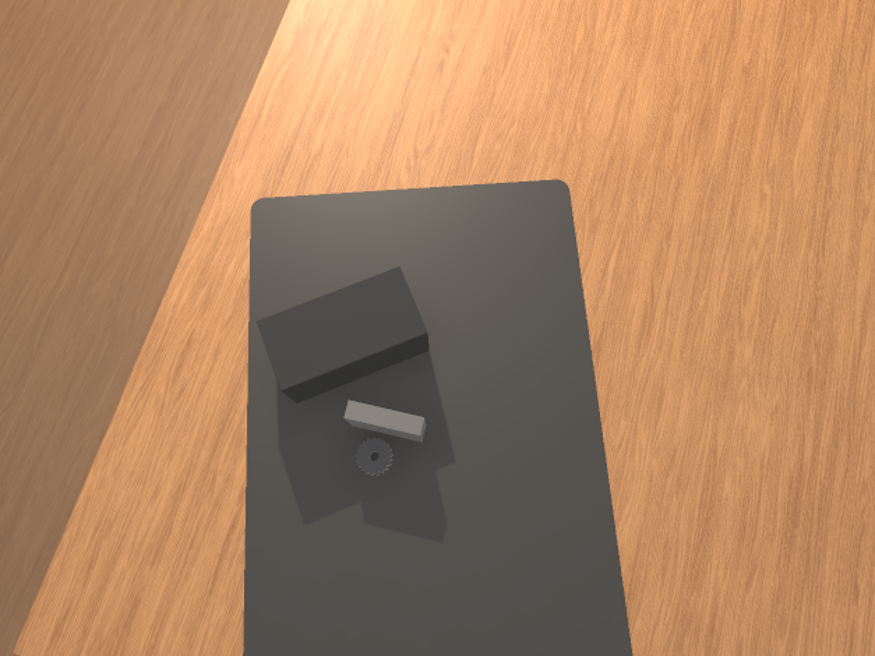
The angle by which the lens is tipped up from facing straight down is 16°.
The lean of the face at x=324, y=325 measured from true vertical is 90°.
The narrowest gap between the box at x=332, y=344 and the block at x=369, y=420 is 3.4 cm.
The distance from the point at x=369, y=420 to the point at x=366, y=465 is 6.5 cm.
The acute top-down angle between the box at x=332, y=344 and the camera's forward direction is 70°.
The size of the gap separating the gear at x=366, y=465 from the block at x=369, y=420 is 0.8 cm.
